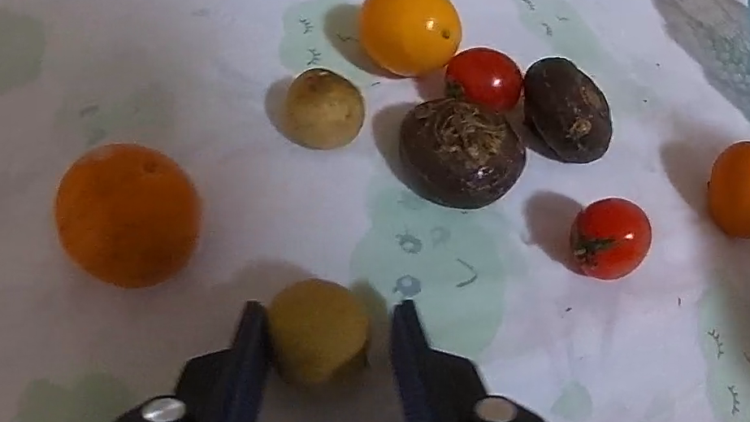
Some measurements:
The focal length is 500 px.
Turn this photo 90° to the right: does the little orange at x=743, y=189 end up below or above the yellow-orange fruit at x=408, y=28? Format: JSON
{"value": "below"}

From the camera's view, the space between the yellow-orange fruit at x=408, y=28 and the little orange at x=743, y=189 lies on which side of the yellow-orange fruit at x=408, y=28, left or right? Format: JSON
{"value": "right"}

If the yellow-orange fruit at x=408, y=28 and the small yellowish fruit at x=319, y=329 swapped places, would the yellow-orange fruit at x=408, y=28 look smaller to the camera afterward? Format: JSON
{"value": "no"}

